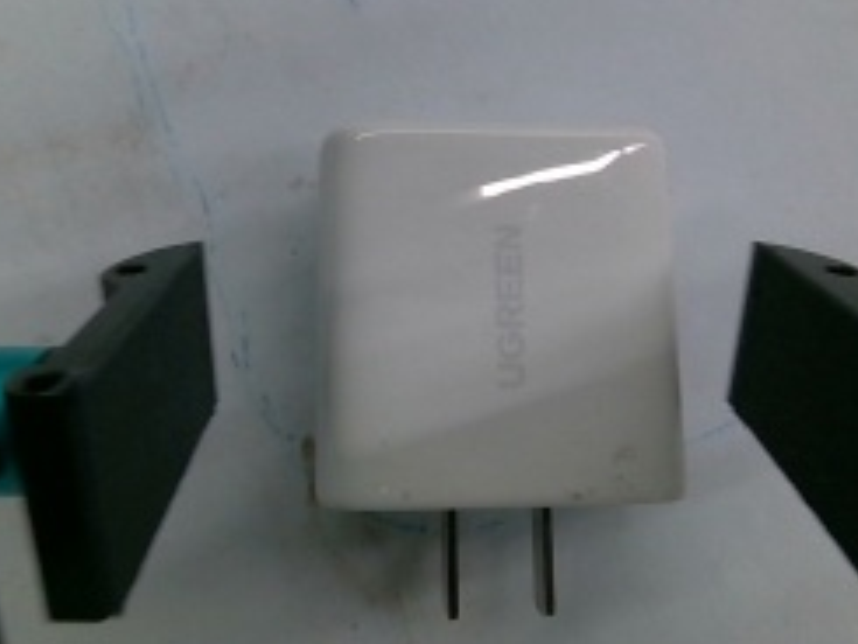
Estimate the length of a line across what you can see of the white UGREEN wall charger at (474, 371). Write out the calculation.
Actual size ≈ 4.4 cm
Endpoints: (323, 371), (674, 371)
Apparent size = 674 - 323 = 351 px
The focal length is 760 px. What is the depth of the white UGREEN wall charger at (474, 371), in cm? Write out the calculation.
Depth = focal length · actual size / apparent size = 760 · 4.4 / 351 = 9.5 cm
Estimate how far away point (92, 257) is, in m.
0.119
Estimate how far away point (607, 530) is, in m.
0.118
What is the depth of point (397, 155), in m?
0.098
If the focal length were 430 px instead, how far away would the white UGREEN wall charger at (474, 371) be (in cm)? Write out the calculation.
Depth = focal length · actual size / apparent size = 430 · 4.4 / 351 = 5.4 cm
